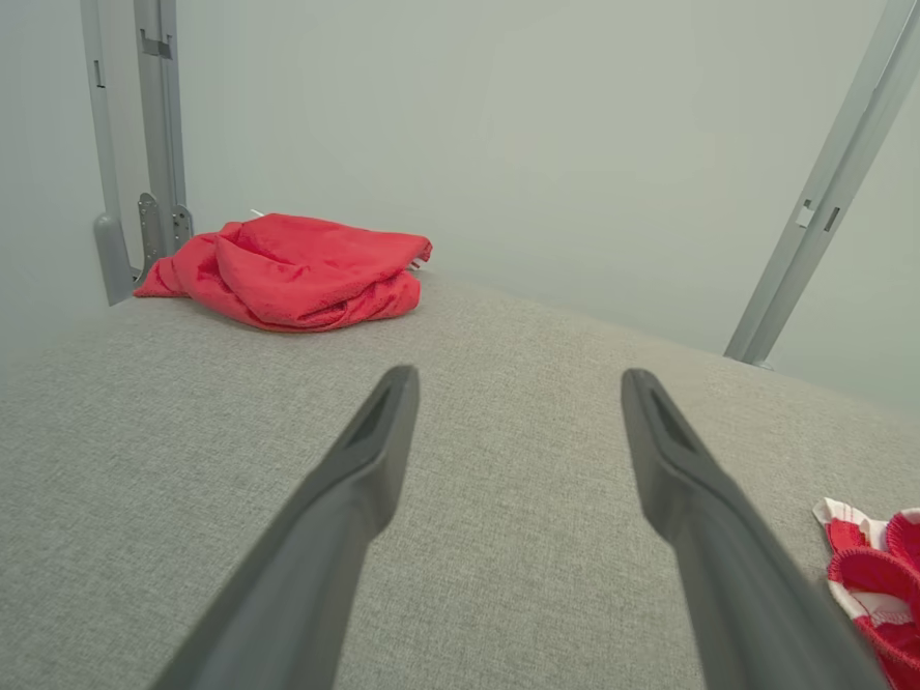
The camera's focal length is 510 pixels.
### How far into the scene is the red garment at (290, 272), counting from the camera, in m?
0.379 m.

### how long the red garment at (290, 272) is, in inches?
7.5 in.

